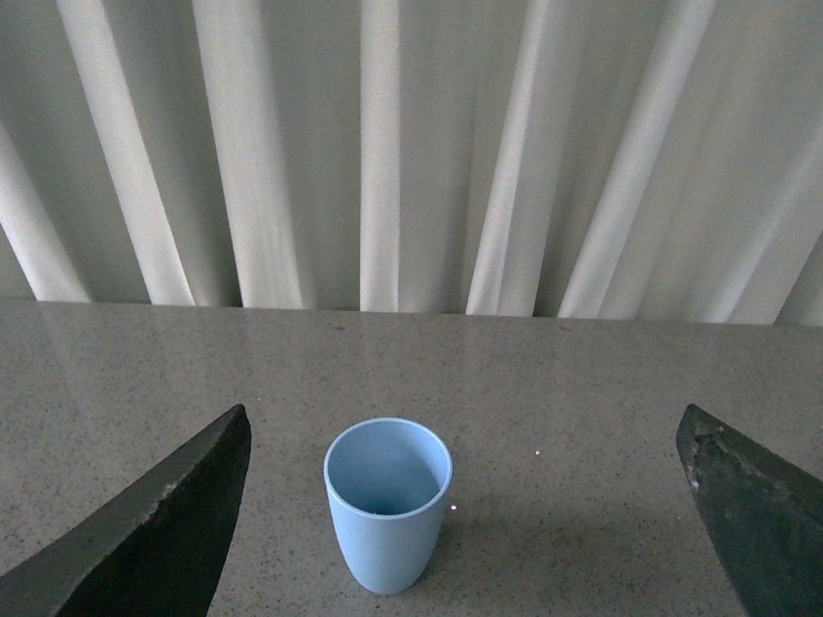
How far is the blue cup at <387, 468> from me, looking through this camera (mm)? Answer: About 372 millimeters from the camera.
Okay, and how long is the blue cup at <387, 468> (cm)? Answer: 11.4 centimeters end to end.
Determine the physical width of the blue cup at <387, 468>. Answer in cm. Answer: That'd be about 7.2 centimeters.
